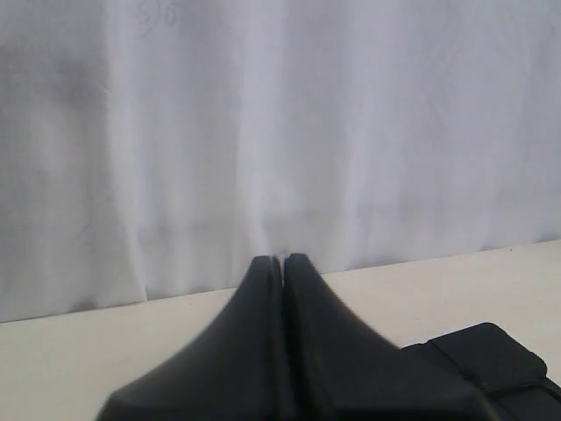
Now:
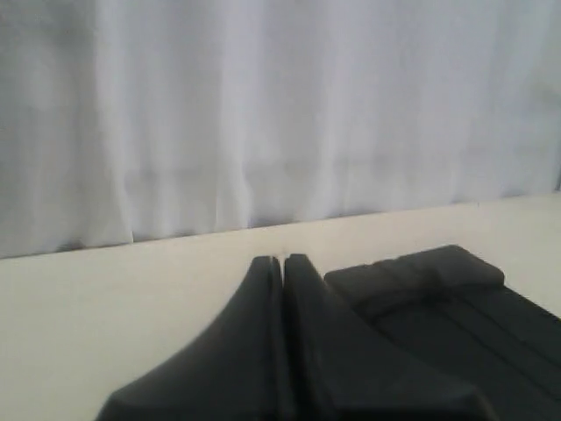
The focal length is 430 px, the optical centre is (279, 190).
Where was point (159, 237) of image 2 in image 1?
[173, 294]
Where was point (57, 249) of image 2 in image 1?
[69, 310]
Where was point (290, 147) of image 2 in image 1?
[311, 198]
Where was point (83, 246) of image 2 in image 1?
[96, 306]
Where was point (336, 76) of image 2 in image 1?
[360, 124]
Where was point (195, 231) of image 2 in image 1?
[210, 287]
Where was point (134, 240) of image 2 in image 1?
[148, 298]
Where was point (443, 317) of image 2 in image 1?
out of view
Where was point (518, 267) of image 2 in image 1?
[559, 336]
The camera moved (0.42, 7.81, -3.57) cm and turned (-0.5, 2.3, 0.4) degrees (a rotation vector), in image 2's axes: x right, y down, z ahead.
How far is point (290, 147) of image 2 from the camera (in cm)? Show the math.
Same point in image 1: (311, 198)
Lens distortion: small
Corrected for the turn = (311, 198) rotated by (0.5, -2.3, -0.4) degrees = (294, 194)
Shift in y = 194 - 147 = 47 px
Pixels from centre = 194 - 190 = 4 px
Depth = (focal length * move down - pixels from centre * move ahead) / shift = (430 * 7.81 - 4 * (-3.57)) / 47 = (3358.3 - (-14.28)) / 47 = 3372.58 / 47 = 71.8 cm
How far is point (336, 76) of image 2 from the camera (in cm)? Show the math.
Same point in image 1: (360, 124)
Lens distortion: small
Corrected for the turn = (360, 124) rotated by (0.5, -2.3, -0.4) degrees = (342, 120)
Shift in y = 120 - 76 = 44 px
Pixels from centre = 120 - 190 = -70 px
Depth = (focal length * move down - pixels from centre * move ahead) / shift = (430 * 7.81 - (-70) * (-3.57)) / 44 = (3358.3 - 249.9) / 44 = 3108.4 / 44 = 70.6 cm
